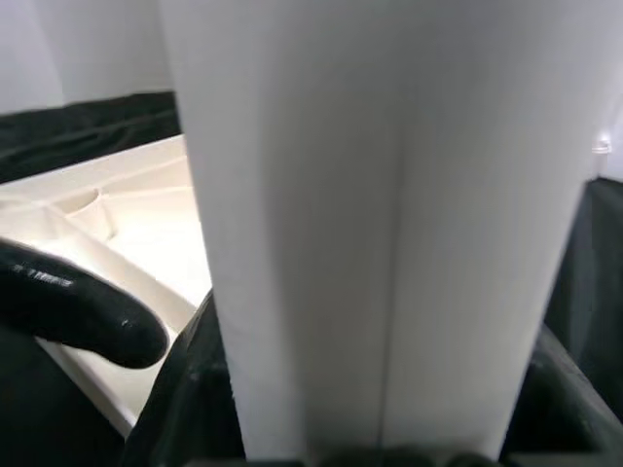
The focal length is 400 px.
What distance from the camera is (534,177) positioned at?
0.048 meters

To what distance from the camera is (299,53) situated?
0.043 metres

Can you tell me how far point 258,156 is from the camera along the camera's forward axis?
4.9 centimetres

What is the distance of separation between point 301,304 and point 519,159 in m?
0.033

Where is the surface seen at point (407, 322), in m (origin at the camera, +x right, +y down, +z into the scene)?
(0.013, 0.013, 0.055)

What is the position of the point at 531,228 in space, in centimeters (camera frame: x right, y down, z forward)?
(2.9, 0.0, 5.1)

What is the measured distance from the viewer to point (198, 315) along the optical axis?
7.2 cm

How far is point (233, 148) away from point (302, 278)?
2.0 cm

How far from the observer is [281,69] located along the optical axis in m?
0.044

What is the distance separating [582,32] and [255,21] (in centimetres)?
3.5

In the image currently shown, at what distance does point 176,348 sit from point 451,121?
0.176 feet

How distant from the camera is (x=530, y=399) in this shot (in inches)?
2.41

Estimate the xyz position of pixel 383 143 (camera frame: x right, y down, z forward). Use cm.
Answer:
(0.8, -1.0, 4.5)

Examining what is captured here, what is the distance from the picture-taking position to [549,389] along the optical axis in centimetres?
6.0

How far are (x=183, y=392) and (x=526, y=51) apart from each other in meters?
0.062

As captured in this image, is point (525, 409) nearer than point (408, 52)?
No

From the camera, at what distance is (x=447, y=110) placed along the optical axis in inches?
1.72

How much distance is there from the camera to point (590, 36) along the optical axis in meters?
0.042

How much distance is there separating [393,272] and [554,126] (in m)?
0.026
